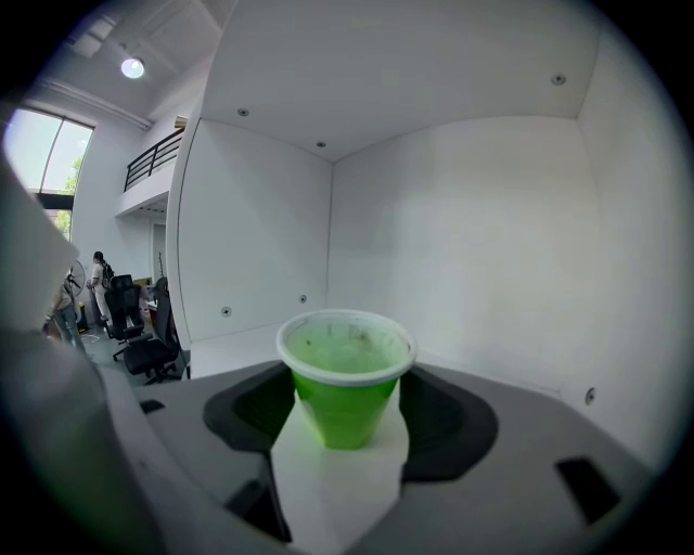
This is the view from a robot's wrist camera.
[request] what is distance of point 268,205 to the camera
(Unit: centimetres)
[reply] ~22.2 cm
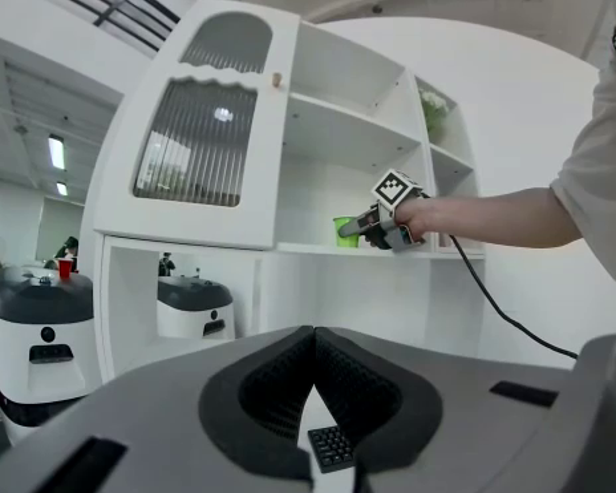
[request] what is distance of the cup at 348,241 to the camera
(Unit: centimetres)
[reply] ~47.2 cm
